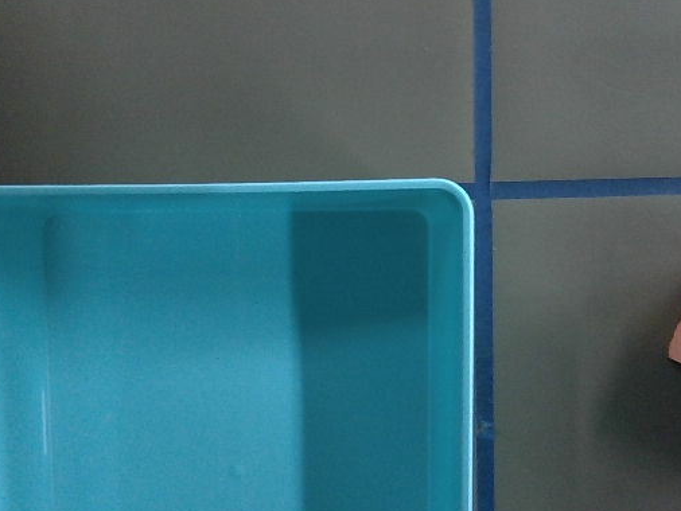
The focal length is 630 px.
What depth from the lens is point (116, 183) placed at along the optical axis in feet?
1.191

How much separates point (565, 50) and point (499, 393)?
19.6 centimetres

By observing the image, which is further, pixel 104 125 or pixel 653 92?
pixel 104 125

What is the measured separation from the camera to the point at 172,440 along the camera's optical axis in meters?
0.367

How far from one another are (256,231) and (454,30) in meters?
0.158

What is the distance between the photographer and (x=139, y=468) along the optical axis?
0.369 m

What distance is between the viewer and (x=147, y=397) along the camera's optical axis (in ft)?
1.202

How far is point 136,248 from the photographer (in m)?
0.362

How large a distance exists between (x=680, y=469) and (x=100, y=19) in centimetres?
41.8

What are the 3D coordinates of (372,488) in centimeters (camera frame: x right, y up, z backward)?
(1.8, -13.5, -36.1)

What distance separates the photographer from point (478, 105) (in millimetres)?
346

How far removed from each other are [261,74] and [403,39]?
0.267ft

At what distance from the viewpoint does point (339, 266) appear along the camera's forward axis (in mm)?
354

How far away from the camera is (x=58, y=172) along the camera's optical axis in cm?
36.5

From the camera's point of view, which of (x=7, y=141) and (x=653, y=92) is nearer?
(x=653, y=92)

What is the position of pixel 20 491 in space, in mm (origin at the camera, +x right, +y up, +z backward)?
(-178, -132, -358)

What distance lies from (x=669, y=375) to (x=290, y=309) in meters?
0.219

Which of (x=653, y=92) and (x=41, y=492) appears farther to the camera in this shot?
(x=41, y=492)

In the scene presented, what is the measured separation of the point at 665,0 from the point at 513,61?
89 mm

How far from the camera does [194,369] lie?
0.364m

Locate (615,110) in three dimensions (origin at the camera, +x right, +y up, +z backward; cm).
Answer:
(15.3, 8.0, -34.1)
